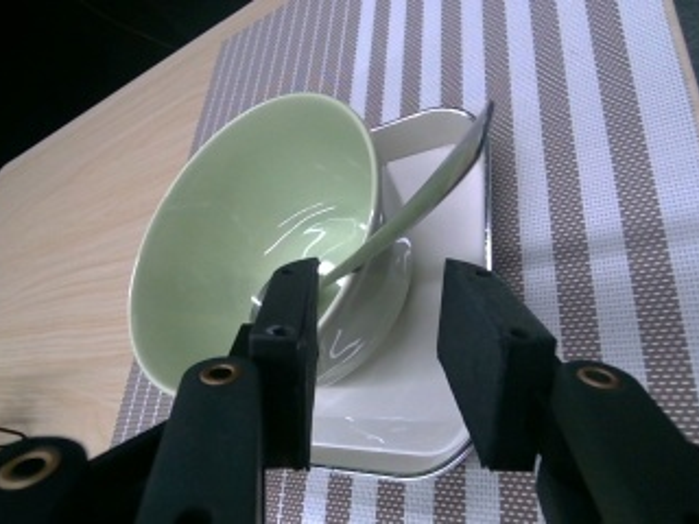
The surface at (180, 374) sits 172 mm from the camera.
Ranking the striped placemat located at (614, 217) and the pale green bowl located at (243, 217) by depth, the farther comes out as the pale green bowl.
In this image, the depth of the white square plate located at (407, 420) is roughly 179 mm.
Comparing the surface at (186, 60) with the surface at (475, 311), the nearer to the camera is the surface at (475, 311).
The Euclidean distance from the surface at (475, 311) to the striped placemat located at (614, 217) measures 113 mm.
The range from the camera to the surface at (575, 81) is 200 mm.
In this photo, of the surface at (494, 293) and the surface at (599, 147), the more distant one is the surface at (599, 147).
